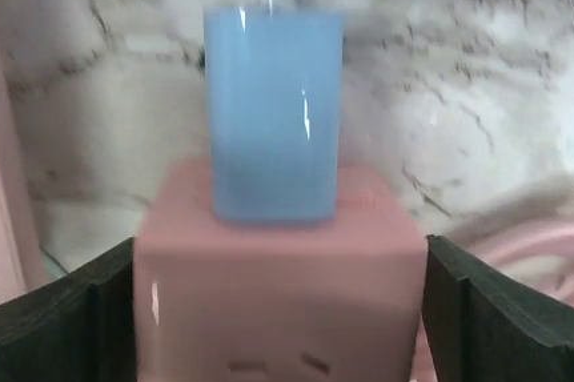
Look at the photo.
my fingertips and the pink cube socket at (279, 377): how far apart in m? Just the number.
0.047
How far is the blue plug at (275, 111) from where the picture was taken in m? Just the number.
0.100
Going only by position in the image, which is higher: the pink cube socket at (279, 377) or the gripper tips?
the gripper tips
